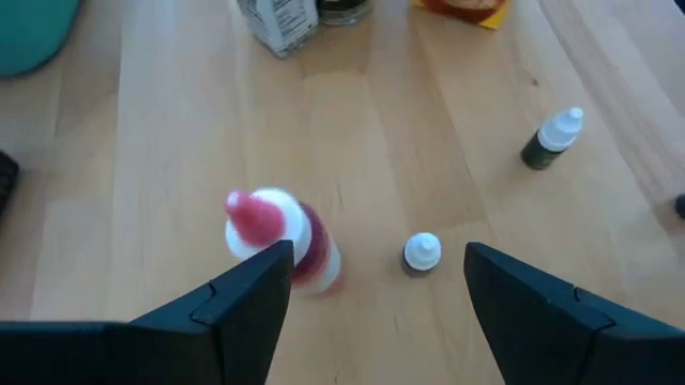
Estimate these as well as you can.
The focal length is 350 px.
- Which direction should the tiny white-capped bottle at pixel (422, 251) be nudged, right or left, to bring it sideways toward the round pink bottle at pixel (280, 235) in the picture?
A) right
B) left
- B
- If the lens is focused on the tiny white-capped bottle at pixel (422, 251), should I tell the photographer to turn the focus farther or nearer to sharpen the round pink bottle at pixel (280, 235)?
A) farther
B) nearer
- B
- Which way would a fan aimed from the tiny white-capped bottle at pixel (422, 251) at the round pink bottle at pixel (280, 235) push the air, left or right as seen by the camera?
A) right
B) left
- B
